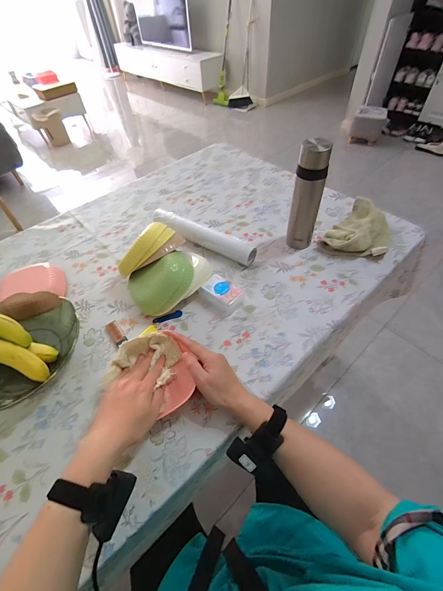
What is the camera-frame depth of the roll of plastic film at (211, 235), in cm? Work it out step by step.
Edge pixels: (154, 212), (255, 258)
Physical size across the line of sight ≈ 27.9 cm
Size in the image = √((255 - 154)² + (258 - 212)²) = 111 px
Focal length ≈ 280 px
Distance = focal length · physical size / size in the image = 280 · 27.9 / 111 = 70.4 cm
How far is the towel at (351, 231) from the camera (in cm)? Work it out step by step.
Edge pixels: (375, 205), (332, 253)
Physical size across the line of sight ≈ 16.0 cm
Size in the image = √((375 - 332)² + (253 - 205)²) = 64 px
Distance = focal length · physical size / size in the image = 280 · 16.0 / 64 = 70.0 cm
